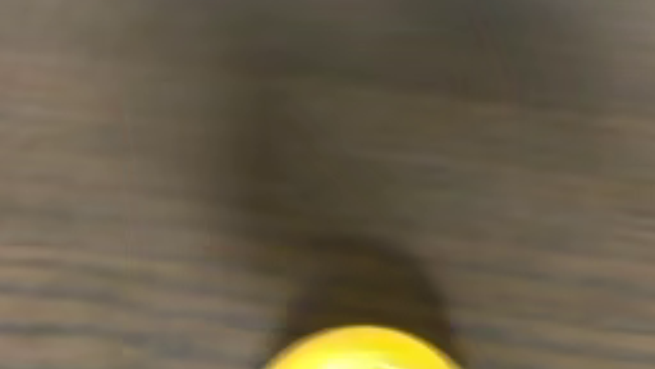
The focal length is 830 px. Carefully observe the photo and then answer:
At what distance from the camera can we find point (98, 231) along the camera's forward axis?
267mm

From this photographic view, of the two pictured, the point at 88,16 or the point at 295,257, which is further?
the point at 88,16

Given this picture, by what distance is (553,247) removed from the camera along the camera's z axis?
257mm

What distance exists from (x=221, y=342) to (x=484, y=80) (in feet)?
0.386

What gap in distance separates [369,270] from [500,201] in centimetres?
4.7

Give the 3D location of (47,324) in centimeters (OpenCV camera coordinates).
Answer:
(-8.2, 4.2, 26.1)

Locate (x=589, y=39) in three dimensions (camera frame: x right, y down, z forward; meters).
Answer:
(0.089, -0.049, 0.273)

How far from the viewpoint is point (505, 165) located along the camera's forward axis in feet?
0.867

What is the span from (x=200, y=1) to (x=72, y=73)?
46 millimetres

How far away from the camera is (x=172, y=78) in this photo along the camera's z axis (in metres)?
0.277

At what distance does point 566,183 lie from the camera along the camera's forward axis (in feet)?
0.858

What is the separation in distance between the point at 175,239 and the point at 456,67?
0.105 m

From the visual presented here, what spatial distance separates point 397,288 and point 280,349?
40 millimetres

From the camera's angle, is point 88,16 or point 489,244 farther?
point 88,16

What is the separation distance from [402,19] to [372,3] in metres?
0.011

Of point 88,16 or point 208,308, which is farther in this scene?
point 88,16

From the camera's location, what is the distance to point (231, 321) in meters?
0.258

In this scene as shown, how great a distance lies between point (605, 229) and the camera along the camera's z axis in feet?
0.845

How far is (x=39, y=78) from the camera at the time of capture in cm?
28.0

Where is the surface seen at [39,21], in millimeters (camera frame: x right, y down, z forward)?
(-90, -52, 284)

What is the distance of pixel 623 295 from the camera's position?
0.827 ft
